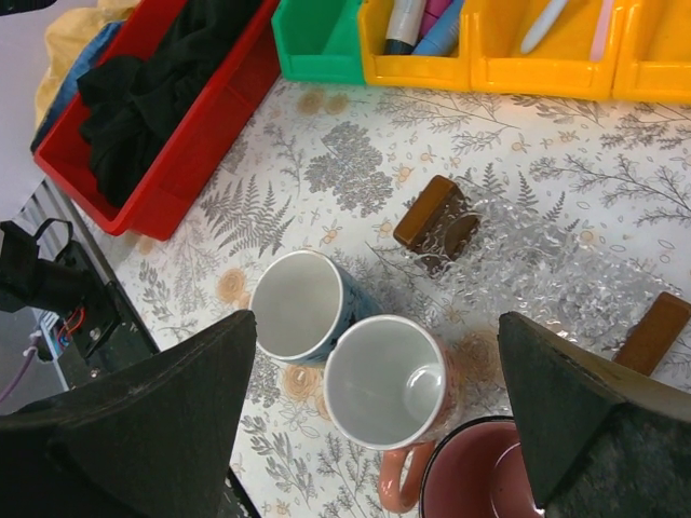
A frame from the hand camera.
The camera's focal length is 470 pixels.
Depth reading at the surface at (375, 194)? A rough figure will do. Reply in plain English. The estimated depth of the surface at (375, 194) from the camera is 47 centimetres.
Give the 3D distance separating the surface at (425, 130) and the surface at (490, 400). A rough figure will do. Reply in plain English. The surface at (490, 400) lies at a distance from the surface at (425, 130) of about 27 centimetres.
Estimate the distance that separates the surface at (573, 473) and the surface at (375, 194). A rough figure will do. Reply in plain English. Going straight from the surface at (573, 473) to the surface at (375, 194) covers 40 centimetres.
Is the surface at (194, 286) or is the surface at (425, 130) the farther one from the camera? Reply in plain English. Ranking the surface at (194, 286) and the surface at (425, 130) by depth, the farther comes out as the surface at (194, 286).
What is the distance between the camera and the surface at (429, 188)? A rough figure will do. Reply in plain English. Relative to the camera, the surface at (429, 188) sits at a depth of 35 centimetres.
From the camera, how far is the surface at (573, 473)? A rough figure will do. Reply in plain English. The depth of the surface at (573, 473) is 9 centimetres.
